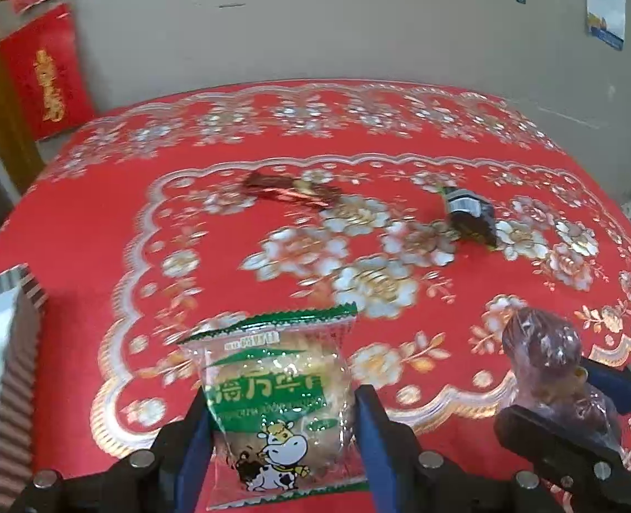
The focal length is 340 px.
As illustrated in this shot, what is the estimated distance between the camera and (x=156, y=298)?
0.21 metres

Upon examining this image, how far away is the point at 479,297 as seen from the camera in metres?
0.22

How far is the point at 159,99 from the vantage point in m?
0.52

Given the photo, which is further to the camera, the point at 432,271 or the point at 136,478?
the point at 432,271

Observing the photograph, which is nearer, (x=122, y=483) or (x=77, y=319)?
(x=122, y=483)

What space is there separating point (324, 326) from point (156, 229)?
0.21 m

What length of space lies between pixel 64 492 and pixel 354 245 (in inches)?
9.15

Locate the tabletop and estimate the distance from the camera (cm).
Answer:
[80,235], 26.3 cm

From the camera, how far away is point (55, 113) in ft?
1.57

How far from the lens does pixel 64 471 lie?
123 mm

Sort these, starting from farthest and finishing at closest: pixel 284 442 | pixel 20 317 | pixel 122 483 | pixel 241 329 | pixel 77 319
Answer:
pixel 77 319 > pixel 20 317 > pixel 241 329 > pixel 284 442 > pixel 122 483

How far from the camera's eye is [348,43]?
531 mm

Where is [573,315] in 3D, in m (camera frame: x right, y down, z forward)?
(0.213, 0.038, 0.216)

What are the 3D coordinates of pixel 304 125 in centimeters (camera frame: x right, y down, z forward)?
(-1.1, -16.4, 40.4)

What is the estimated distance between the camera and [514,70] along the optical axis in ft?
1.88

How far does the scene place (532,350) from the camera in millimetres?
96

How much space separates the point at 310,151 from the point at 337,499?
322 millimetres

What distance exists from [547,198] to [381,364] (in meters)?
0.31
